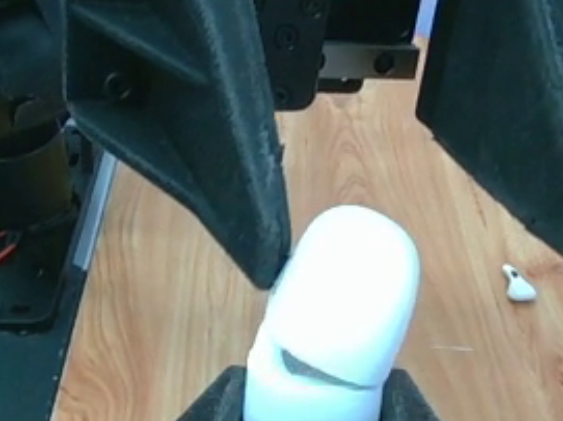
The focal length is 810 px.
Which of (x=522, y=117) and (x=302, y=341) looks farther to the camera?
(x=522, y=117)

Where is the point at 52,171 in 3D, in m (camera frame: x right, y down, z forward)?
(-0.133, -0.022, 0.492)

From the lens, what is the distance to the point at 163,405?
1.357 ft

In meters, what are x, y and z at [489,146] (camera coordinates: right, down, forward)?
(0.046, -0.014, 0.177)

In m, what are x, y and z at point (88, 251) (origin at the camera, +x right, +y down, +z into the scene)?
(-0.118, 0.027, 0.509)

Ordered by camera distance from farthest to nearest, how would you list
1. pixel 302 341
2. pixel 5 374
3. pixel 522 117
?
pixel 5 374
pixel 522 117
pixel 302 341

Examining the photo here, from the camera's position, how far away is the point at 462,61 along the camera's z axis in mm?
187

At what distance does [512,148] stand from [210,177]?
65 mm

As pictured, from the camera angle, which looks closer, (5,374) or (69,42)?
(69,42)

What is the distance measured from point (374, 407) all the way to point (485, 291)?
0.38 m

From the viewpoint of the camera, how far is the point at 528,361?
1.425 ft

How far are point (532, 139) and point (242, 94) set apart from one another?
62mm

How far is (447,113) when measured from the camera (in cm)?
19.5

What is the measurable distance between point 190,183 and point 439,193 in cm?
41.9

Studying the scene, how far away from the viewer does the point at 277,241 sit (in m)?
0.13

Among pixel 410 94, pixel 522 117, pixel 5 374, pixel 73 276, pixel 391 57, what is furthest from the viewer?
pixel 410 94

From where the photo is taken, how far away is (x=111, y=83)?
183mm

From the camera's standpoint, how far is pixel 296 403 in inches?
4.29

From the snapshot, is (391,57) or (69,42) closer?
(69,42)

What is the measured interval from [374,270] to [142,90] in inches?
3.39

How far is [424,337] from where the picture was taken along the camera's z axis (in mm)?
450

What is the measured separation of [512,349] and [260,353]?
35.8 cm

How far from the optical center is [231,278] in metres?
0.49
